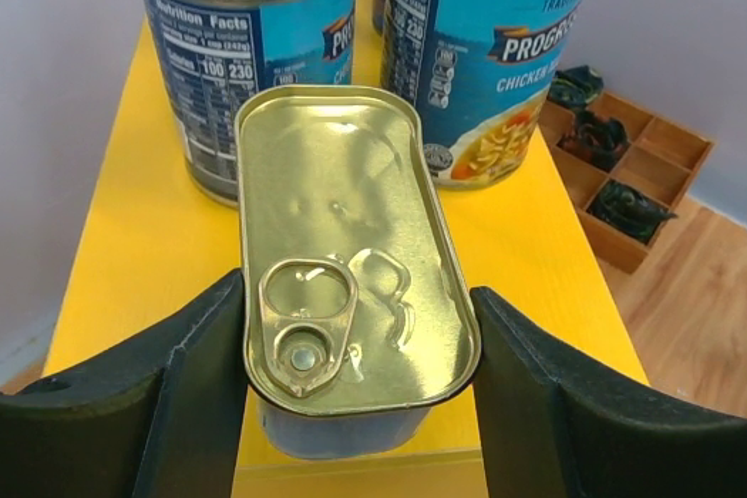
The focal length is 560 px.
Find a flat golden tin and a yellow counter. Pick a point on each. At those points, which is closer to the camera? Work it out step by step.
Flat golden tin: at (347, 244), depth ≈ 14.0 cm
Yellow counter: at (138, 244), depth ≈ 25.5 cm
Comparison: 14.0 < 25.5
Closer: flat golden tin
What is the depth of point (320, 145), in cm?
16.1
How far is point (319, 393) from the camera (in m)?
0.12
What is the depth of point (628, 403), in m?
0.07
